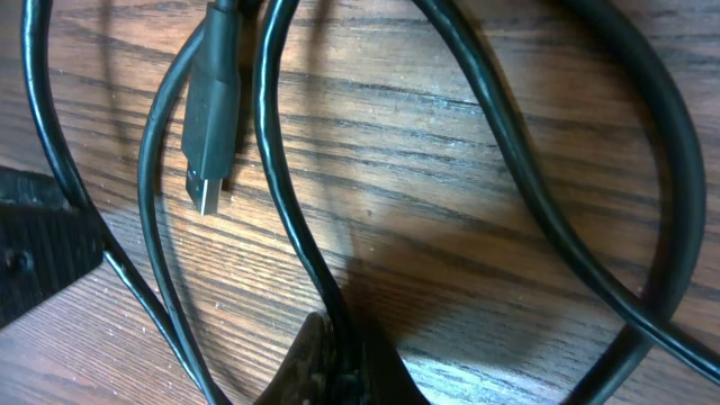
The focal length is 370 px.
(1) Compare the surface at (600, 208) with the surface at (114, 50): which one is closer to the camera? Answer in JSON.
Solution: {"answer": "surface at (600, 208)"}
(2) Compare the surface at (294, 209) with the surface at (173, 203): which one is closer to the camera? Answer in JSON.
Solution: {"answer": "surface at (294, 209)"}
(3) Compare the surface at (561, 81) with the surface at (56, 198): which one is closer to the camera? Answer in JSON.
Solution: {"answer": "surface at (561, 81)"}
